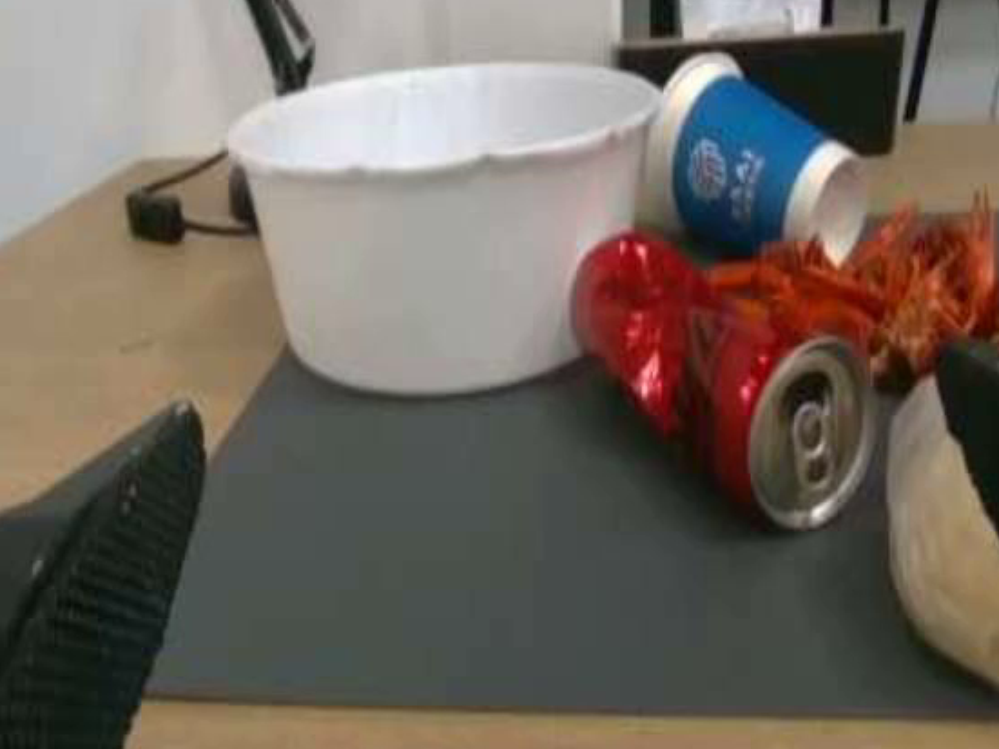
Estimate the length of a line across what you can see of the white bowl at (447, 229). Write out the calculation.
Real span: about 17.5 cm
Opposite edges: (264, 245), (631, 214)
Span in the image = sqrt((631 - 264)^2 + (245 - 214)^2) = 368 px
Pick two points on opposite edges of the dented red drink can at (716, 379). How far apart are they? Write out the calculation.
Real span: about 13.4 cm
Opposite edges: (571, 299), (867, 464)
Span in the image = sqrt((867 - 571)^2 + (464 - 299)^2) = 339 px
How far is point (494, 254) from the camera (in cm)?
38.8
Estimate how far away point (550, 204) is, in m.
0.39
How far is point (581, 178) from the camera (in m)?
0.39
